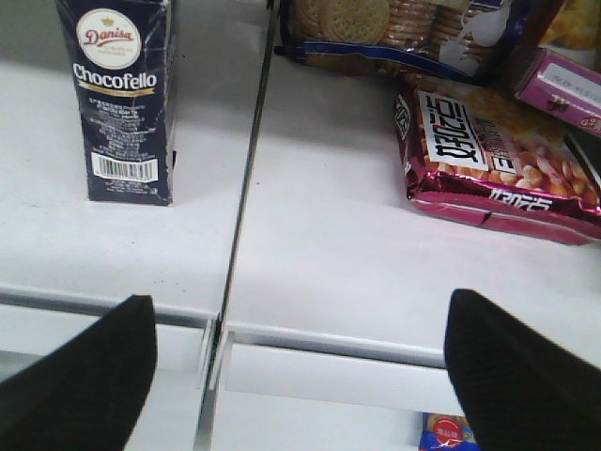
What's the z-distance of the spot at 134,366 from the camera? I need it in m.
0.105 metres

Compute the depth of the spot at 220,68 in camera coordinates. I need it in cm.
38.6 centimetres

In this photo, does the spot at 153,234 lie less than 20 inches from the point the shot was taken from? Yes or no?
yes

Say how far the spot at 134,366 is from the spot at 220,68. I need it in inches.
12.7 inches

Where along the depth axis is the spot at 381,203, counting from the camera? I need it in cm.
30.2 centimetres

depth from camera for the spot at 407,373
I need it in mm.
226 millimetres

